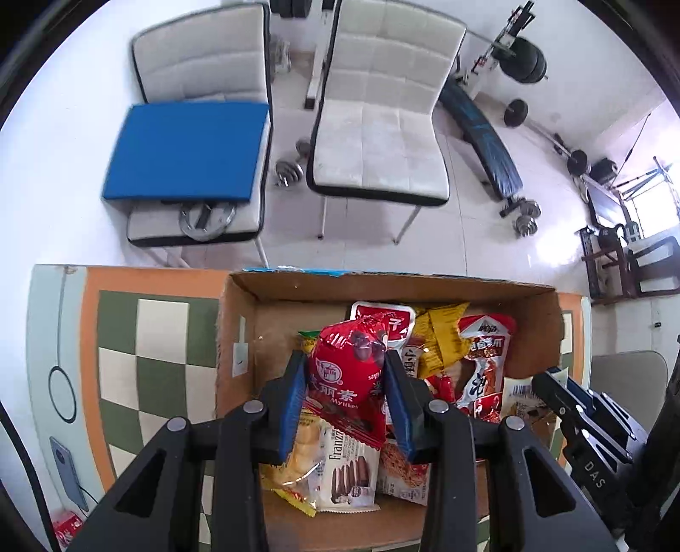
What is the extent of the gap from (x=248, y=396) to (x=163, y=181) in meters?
0.564

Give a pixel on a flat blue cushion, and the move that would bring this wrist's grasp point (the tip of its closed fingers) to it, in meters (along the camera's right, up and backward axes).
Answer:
(187,149), offset (-0.383, 0.384, -0.364)

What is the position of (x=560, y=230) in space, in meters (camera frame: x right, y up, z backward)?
(1.569, 0.426, -1.339)

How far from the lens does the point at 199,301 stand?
27.0 centimetres

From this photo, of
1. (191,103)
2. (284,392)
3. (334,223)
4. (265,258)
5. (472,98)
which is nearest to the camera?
(284,392)

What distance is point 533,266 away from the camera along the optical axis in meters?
1.218

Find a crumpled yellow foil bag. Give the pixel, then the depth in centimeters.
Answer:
(438,336), 25.4 centimeters

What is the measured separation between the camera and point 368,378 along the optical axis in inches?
4.08

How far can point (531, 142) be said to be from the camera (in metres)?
1.497

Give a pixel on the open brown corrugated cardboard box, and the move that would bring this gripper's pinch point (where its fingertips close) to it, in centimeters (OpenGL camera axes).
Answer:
(383,289), offset (3.6, 3.5, -9.4)

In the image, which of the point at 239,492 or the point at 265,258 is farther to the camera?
the point at 265,258

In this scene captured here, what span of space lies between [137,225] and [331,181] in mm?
565

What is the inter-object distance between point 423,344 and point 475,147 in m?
1.378

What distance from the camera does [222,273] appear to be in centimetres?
28.0

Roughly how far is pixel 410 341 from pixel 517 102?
2248mm

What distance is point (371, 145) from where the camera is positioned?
27.25 inches

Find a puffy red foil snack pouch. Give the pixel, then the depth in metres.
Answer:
(347,382), 0.104 metres

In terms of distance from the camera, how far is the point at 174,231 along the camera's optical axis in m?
0.561

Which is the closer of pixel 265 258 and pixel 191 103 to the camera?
pixel 191 103

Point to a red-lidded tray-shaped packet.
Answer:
(383,316)

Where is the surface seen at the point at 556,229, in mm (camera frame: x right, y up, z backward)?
(1520, 428, -1332)

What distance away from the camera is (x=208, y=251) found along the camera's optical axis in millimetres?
942
